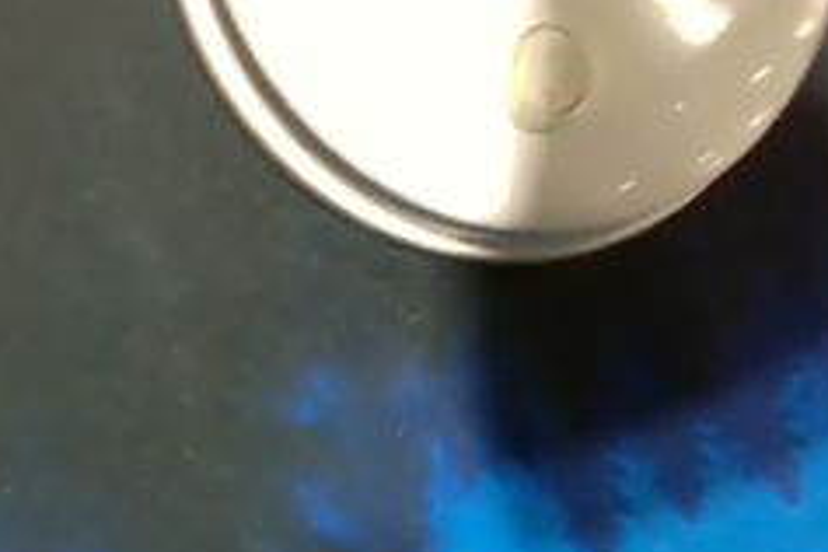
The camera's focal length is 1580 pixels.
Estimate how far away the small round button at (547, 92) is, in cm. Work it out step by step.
True size ≈ 2.1 cm
Endpoints: (544, 132), (555, 24)
Size in the image = √((555 - 544)² + (132 - 24)²) = 109 px
Distance = focal length × true size / size in the image = 1580 × 2.1 / 109 = 30.4 cm
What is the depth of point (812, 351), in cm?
35.5
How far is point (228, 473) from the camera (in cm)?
31.5
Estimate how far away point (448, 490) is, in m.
0.33
